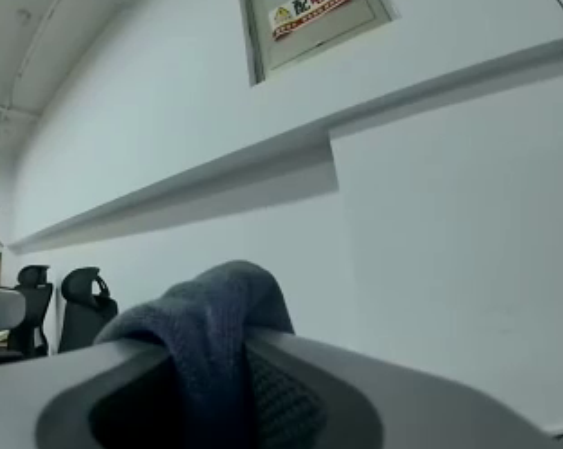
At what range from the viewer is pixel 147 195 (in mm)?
1128

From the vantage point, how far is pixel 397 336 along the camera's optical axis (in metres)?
0.60

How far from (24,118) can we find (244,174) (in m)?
3.66

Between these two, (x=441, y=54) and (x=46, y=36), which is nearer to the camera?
(x=441, y=54)

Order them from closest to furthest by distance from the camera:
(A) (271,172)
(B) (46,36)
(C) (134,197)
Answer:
(A) (271,172) < (C) (134,197) < (B) (46,36)

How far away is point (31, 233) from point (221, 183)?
2.42 meters

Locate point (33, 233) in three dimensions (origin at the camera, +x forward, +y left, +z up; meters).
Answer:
(1.957, 2.356, -0.153)

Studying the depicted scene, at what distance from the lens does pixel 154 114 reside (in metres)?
1.03

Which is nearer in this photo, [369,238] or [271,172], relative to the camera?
[369,238]

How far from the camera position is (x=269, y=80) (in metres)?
0.74

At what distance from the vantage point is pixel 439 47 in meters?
0.52

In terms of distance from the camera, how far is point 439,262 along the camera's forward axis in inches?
22.51

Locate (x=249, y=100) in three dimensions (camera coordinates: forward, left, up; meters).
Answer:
(0.774, 0.086, 0.378)

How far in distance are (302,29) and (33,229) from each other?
2.82m

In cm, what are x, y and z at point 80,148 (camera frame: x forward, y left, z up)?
(146.5, 134.2, 49.9)

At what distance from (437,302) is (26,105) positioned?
13.372 feet

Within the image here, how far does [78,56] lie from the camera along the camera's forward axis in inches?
71.01

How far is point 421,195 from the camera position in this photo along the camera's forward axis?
59.7 centimetres

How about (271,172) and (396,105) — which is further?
(271,172)

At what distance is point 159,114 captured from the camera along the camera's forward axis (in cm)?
100.9

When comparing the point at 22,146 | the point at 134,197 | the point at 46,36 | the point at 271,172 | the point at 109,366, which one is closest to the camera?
the point at 109,366

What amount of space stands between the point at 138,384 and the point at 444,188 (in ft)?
2.15

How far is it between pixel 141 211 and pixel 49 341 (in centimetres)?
185.4
